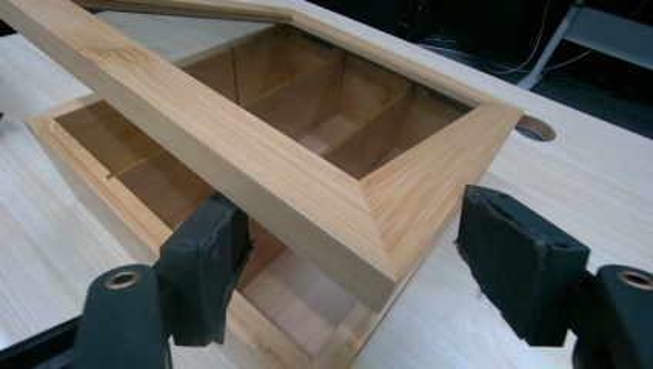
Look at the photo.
Of the box located at column 87, row 180 and the lid located at column 254, row 162, which has the smaller depth?
=> the lid
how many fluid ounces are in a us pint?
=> there are 16 fluid ounces in a us pint.
how far away is point column 632, row 103 from the camera in this shot
Say it as you would aloud.
=> one thousand eight hundred twenty millimetres
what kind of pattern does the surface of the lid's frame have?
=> it has fine, straight wood grain lines running along each piece.
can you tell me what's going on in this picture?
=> a gripper with two black fingers is at a wooden compartment box on a pale table, and the box's framed lid is partly open.
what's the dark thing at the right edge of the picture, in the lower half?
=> a black gripper finger
